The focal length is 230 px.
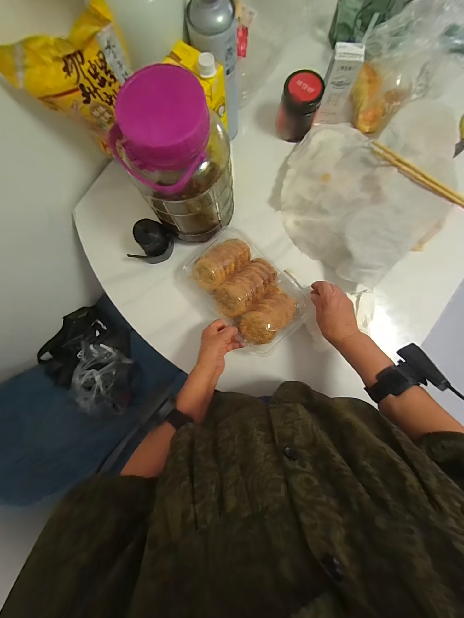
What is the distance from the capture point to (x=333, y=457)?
20.6cm

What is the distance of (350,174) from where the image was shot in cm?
50.3

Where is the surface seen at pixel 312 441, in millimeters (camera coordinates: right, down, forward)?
(79, 130, 227)

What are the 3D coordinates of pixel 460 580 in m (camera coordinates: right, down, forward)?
(0.129, 0.154, 0.131)

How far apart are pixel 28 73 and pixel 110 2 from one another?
15.5cm

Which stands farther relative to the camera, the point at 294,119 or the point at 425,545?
the point at 294,119

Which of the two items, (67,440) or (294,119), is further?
(67,440)

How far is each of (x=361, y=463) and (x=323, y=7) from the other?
0.931 metres

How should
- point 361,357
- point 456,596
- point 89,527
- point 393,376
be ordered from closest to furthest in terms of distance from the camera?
point 456,596 < point 89,527 < point 393,376 < point 361,357

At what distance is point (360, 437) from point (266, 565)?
0.142 meters

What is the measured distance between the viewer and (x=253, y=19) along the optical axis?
0.508 metres

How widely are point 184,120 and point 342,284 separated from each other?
0.429m

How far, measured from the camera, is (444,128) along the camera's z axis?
475 millimetres

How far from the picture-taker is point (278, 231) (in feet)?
1.758

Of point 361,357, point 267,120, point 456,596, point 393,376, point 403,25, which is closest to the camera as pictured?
point 456,596

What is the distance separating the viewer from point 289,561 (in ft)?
0.454

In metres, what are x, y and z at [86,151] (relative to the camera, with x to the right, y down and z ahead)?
(-0.363, -0.394, 0.576)

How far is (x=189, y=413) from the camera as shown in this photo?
0.368m

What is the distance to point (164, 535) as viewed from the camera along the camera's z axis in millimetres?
163

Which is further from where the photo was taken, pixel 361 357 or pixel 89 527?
pixel 361 357

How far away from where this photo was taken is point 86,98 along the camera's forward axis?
35.8cm

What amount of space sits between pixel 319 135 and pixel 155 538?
2.315ft

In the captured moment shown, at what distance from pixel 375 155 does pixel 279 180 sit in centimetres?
19.6
